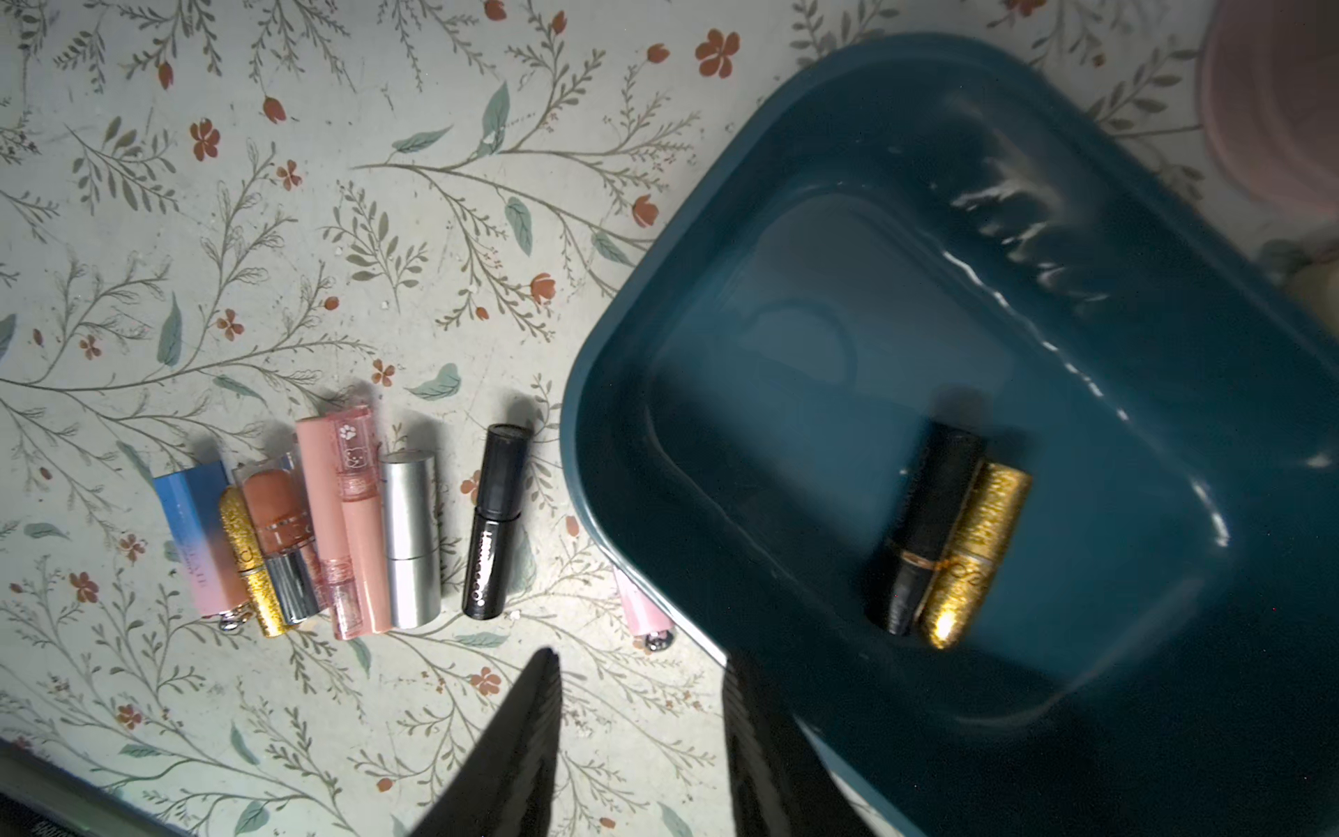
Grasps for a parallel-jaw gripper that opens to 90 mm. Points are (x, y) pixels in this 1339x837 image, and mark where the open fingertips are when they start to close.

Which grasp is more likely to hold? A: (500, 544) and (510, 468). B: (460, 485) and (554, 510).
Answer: B

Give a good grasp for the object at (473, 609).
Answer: [[462, 506], [545, 531]]

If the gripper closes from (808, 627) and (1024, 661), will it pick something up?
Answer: No

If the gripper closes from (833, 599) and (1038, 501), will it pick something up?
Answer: No

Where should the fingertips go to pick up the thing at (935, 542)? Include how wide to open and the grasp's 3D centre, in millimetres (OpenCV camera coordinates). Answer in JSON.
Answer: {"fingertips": [[865, 507], [1015, 558]], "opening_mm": 60, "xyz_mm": [117, 46, 190]}

